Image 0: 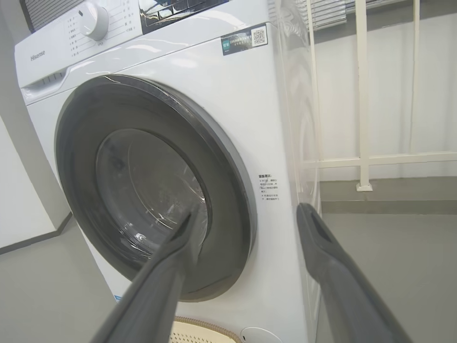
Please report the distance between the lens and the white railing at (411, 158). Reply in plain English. Judging by eye, the white railing at (411, 158) is 105.3 centimetres from the camera.
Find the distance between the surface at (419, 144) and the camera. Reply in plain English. Relative to the camera, the surface at (419, 144) sits at a depth of 108.7 centimetres.
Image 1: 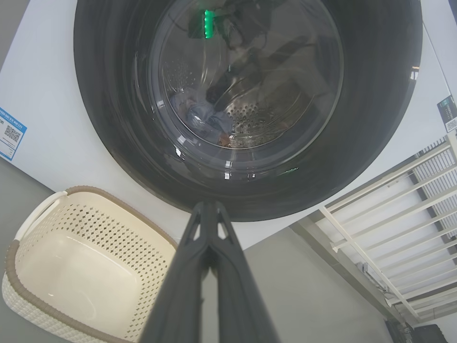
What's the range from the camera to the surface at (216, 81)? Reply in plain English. Looking through the camera, the surface at (216, 81) is about 38.4 centimetres away.
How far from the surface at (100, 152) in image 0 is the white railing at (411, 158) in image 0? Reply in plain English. The actual distance between the white railing at (411, 158) in image 0 and the surface at (100, 152) in image 0 is close to 126.1 centimetres.
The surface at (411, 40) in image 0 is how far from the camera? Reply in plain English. The range from the camera to the surface at (411, 40) in image 0 is 100.8 centimetres.
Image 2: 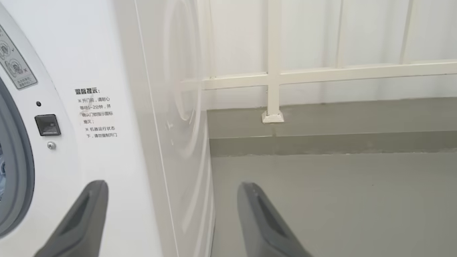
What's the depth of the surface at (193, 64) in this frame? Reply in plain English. Judging by eye, the surface at (193, 64) is 57.8 centimetres from the camera.
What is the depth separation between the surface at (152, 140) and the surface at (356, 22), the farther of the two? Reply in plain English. Depth-wise, the surface at (356, 22) exceeds the surface at (152, 140) by 89.9 centimetres.
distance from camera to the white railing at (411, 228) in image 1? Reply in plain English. The white railing at (411, 228) in image 1 has a depth from the camera of 172.7 centimetres.
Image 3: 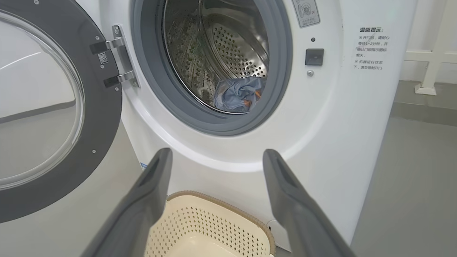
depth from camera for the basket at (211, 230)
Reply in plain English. Along the camera's viewing axis, the basket at (211, 230) is 58.3 centimetres out.
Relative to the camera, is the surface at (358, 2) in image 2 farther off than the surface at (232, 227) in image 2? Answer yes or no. Yes
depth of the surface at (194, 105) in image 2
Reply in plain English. Looking through the camera, the surface at (194, 105) in image 2 is about 58.1 centimetres away.
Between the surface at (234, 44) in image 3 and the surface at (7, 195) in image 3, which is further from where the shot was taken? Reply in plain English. In terms of distance to the camera, between the surface at (7, 195) in image 3 and the surface at (234, 44) in image 3 the larger belongs to the surface at (234, 44) in image 3.
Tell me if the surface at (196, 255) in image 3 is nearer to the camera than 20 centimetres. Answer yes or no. No
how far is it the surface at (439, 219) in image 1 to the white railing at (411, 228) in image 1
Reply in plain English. The segment joining the surface at (439, 219) in image 1 and the white railing at (411, 228) in image 1 has a length of 18.0 centimetres.
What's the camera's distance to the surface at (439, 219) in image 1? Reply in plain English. The surface at (439, 219) in image 1 sits 160.8 centimetres from the camera.
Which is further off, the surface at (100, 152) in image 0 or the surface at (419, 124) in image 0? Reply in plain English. Between the surface at (419, 124) in image 0 and the surface at (100, 152) in image 0, the one that lies farther from the camera is the surface at (419, 124) in image 0.
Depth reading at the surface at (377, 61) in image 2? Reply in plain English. Seen from the camera, the surface at (377, 61) in image 2 lies at a depth of 125.4 centimetres.
